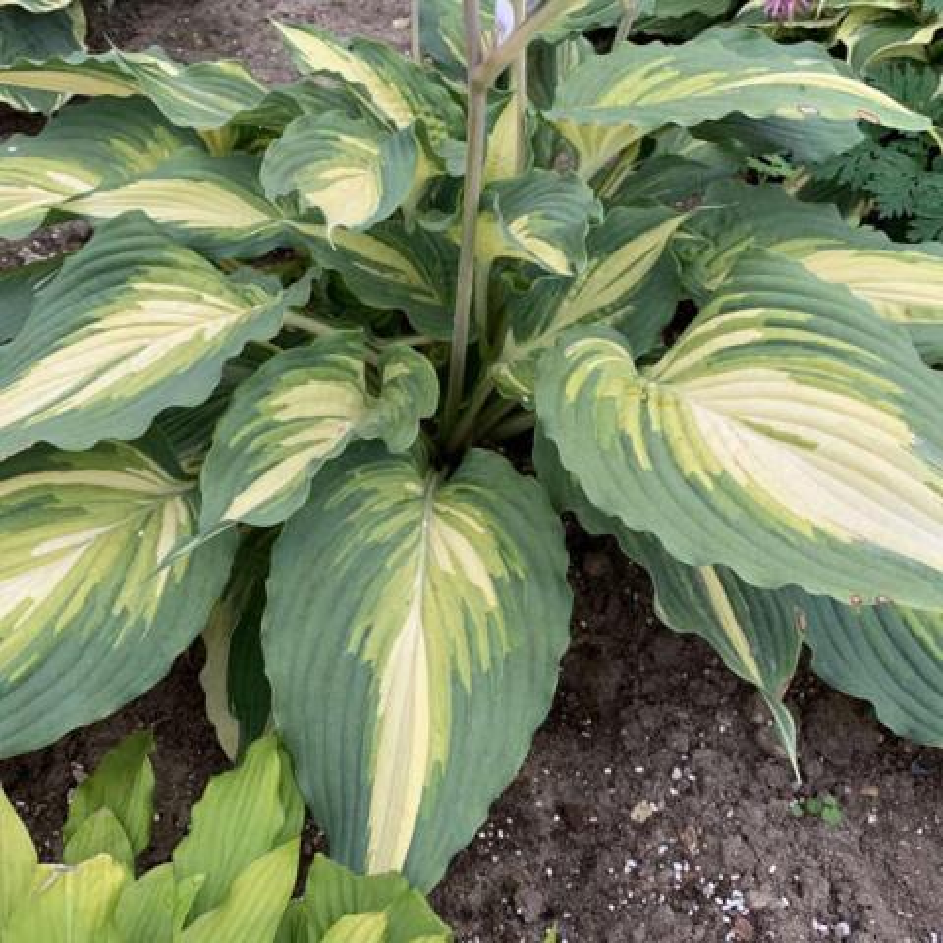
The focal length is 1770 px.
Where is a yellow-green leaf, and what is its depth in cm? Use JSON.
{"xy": [723, 85], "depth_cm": 111.5}
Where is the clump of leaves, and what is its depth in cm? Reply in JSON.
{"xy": [818, 810], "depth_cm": 114.4}
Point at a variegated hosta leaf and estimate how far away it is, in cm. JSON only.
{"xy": [413, 651], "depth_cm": 101.9}
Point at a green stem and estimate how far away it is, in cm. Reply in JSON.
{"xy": [482, 297], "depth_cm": 118.9}
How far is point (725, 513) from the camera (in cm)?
95.5
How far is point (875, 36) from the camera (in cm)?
154.4
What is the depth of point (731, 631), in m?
1.07
